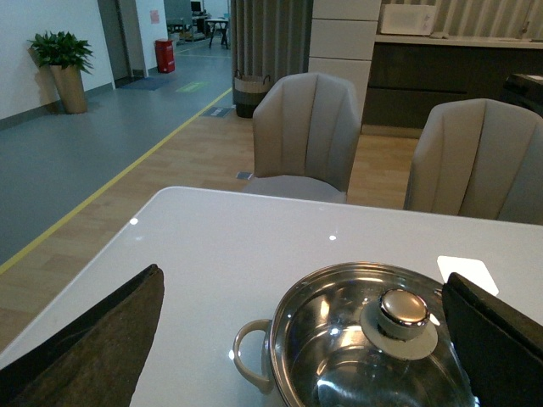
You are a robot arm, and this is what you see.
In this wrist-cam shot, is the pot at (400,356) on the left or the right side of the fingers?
right
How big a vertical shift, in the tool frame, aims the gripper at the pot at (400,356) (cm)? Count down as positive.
18.6
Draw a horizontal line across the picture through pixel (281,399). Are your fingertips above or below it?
above
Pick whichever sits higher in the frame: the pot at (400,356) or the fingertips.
the fingertips
